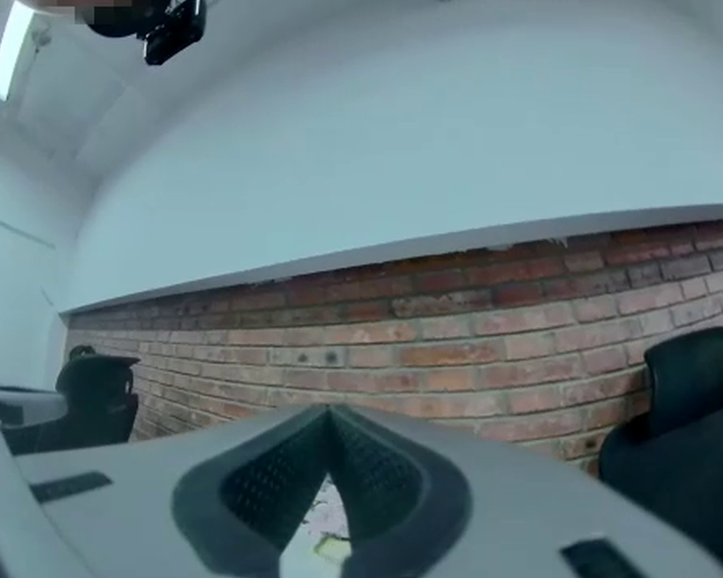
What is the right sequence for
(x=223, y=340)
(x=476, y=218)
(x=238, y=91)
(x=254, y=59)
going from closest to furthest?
(x=476, y=218) → (x=223, y=340) → (x=238, y=91) → (x=254, y=59)

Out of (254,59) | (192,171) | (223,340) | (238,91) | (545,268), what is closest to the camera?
(545,268)

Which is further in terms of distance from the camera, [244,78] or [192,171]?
[244,78]

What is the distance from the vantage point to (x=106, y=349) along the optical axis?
1.018 meters

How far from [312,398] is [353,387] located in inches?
4.63

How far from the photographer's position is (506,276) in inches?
21.96

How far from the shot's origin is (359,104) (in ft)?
2.221

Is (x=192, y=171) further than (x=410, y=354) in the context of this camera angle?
Yes

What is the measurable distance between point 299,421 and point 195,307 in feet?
3.213

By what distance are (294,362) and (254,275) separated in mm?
279

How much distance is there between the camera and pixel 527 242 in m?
0.562

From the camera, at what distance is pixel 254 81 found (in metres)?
1.009

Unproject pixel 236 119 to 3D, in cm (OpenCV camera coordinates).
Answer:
(-57.4, -81.5, 91.7)

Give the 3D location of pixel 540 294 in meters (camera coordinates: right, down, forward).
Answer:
(0.422, 0.015, 0.523)

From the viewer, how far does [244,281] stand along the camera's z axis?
0.702m

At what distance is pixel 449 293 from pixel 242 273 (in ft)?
1.825

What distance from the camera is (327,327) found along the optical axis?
0.653m

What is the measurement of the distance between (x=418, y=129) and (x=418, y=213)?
0.272 meters

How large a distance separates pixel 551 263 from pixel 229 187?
1008 mm

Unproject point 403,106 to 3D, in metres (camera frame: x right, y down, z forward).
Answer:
(0.139, -0.536, 0.621)

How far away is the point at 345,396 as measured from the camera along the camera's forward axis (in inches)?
23.00

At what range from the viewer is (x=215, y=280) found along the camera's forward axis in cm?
68.6

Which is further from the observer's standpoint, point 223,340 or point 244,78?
point 244,78
